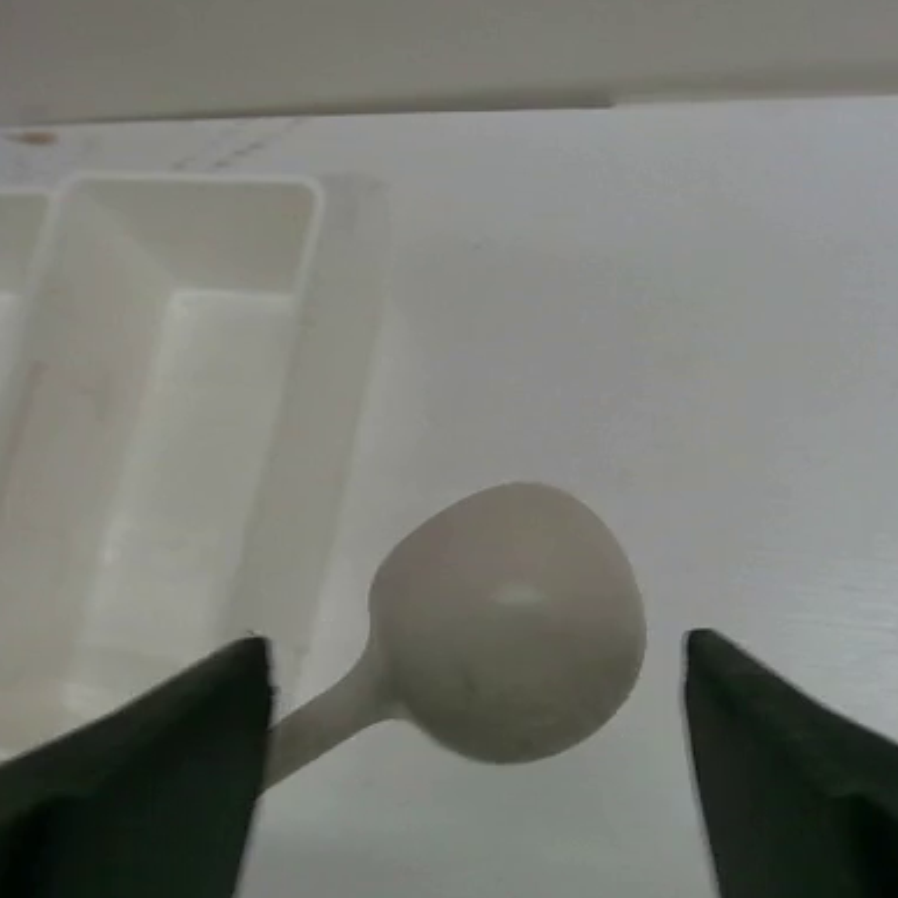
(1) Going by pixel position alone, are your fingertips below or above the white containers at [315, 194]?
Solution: below
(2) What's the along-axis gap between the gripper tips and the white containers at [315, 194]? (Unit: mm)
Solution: 286 mm
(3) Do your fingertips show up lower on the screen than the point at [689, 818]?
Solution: no
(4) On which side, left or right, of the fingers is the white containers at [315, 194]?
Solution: left
